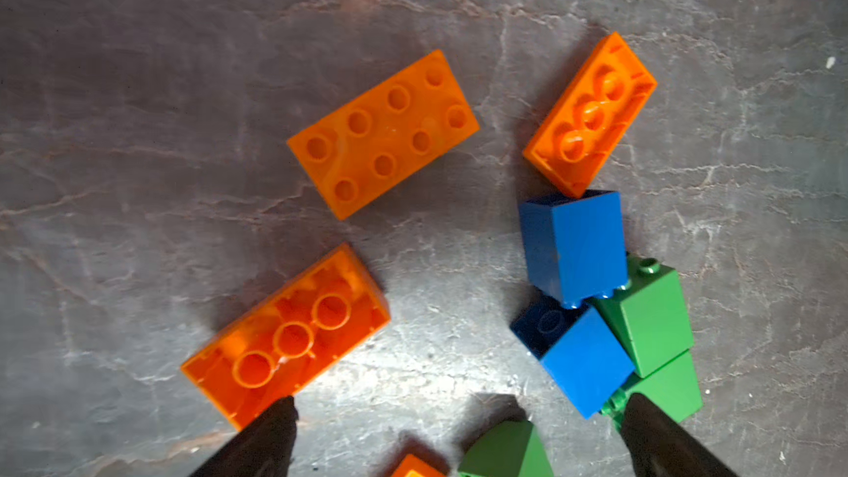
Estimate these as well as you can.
If the photo were rotated 180 degrees, which side of the orange brick near <327, 310> would the green brick near <507, 476> be on, left or right?
left
Which side of the orange brick near <327, 310> needs a block so the green brick near <507, 476> can't slide sideways into it, left or right, from the camera's view?
right
